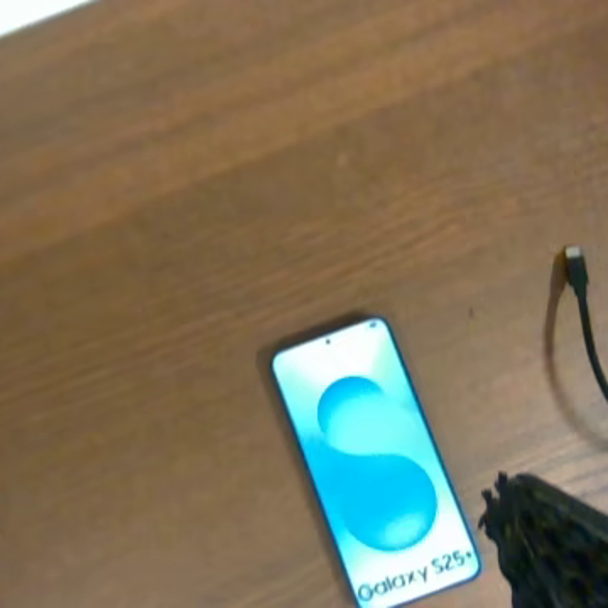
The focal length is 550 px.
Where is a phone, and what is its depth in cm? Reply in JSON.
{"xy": [387, 497], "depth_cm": 31.5}
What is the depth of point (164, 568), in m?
0.32
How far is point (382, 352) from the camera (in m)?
0.33
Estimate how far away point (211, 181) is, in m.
0.35
